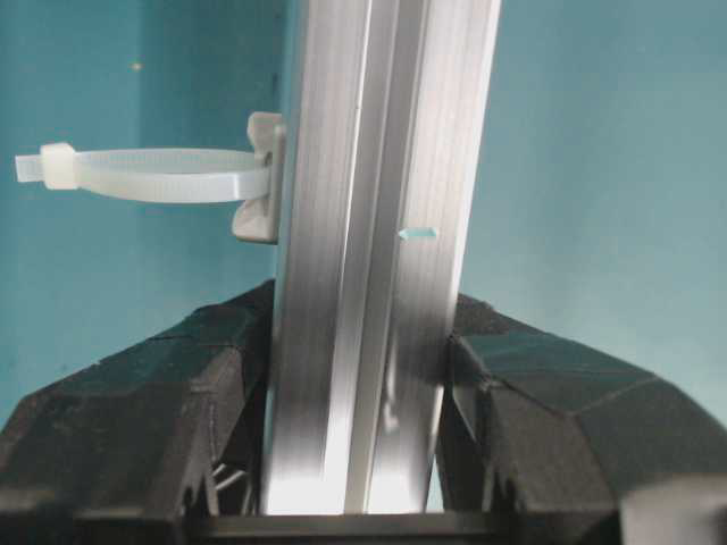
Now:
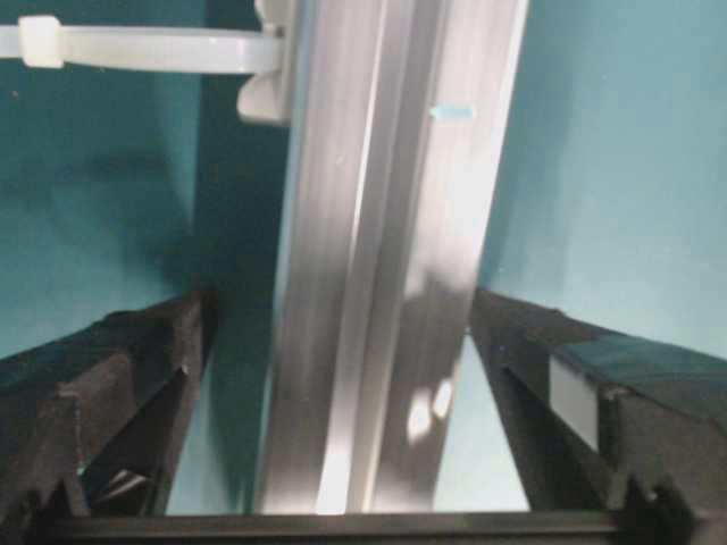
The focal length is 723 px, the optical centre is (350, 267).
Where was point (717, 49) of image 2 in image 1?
[543, 120]
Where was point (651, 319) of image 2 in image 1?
[516, 275]
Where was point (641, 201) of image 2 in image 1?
[505, 206]
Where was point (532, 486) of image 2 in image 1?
on the gripper
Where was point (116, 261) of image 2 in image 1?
[206, 244]
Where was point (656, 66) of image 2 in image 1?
[508, 130]
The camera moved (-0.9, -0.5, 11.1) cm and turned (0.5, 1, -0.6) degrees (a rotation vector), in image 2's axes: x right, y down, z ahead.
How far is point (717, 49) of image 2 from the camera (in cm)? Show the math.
Same point in image 1: (543, 120)
Lens distortion: small
Corrected for the turn = (543, 120) rotated by (-0.5, -1, 0.6) degrees = (531, 129)
Shift in x = 531 − 717 = -186 px
Pixels from centre = 531 − 350 = 181 px
Depth = (focal length × move right − pixels from centre × move ahead) / shift = (723 × (-0.9) − 181 × 11.1) / (-186) = (-650.7 − 2009.1) / (-186) = -2659.8 / (-186) = 14.3 cm
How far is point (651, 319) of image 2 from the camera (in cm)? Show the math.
Same point in image 1: (516, 275)
Lens distortion: small
Corrected for the turn = (516, 275) rotated by (-0.5, -1, 0.6) degrees = (503, 283)
Shift in x = 503 − 651 = -148 px
Pixels from centre = 503 − 350 = 153 px
Depth = (focal length × move right − pixels from centre × move ahead) / shift = (723 × (-0.9) − 153 × 11.1) / (-148) = (-650.7 − 1698.3) / (-148) = -2349 / (-148) = 15.9 cm
